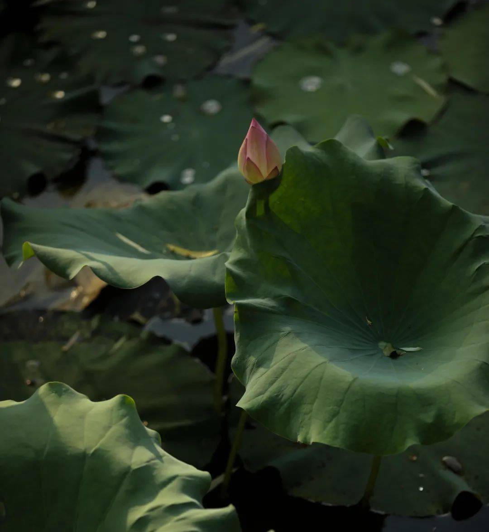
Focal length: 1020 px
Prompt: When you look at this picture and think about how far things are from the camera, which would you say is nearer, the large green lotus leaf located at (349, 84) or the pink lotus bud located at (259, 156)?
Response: the pink lotus bud

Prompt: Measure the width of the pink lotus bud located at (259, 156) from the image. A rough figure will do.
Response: 6 centimetres

